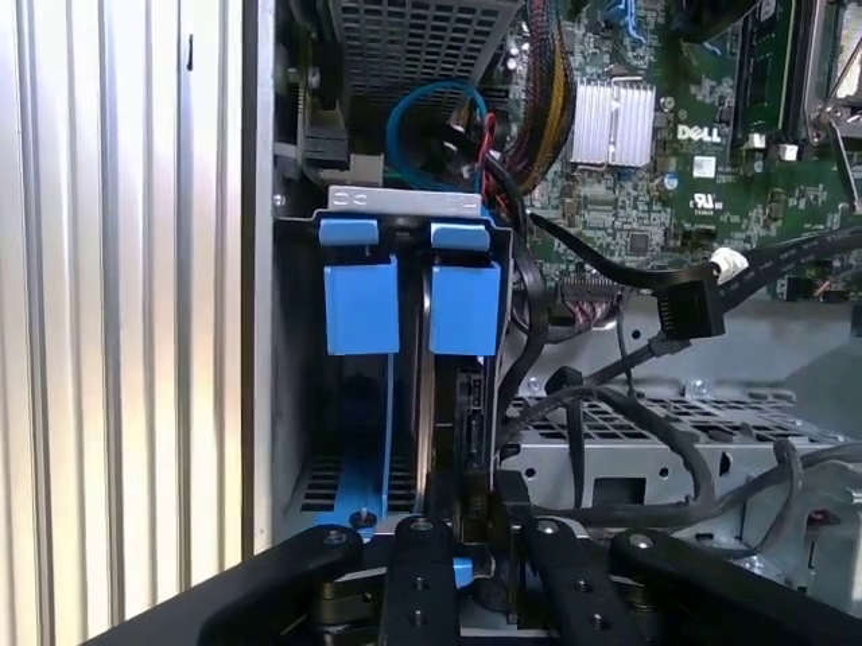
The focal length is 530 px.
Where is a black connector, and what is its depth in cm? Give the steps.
Location: (690, 306)
Edges: (659, 317), (721, 305)
Size in the image = sqrt((721 - 659)^2 + (317 - 305)^2) = 63 px
Physical size: about 1.4 cm
Distance from the camera = focal length * physical size / size in the image = 530 * 1.4 / 63 = 11.8 cm
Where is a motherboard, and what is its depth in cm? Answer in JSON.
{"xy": [707, 194], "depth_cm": 30.0}
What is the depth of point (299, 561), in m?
0.10
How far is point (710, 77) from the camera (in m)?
0.29
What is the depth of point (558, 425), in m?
0.25
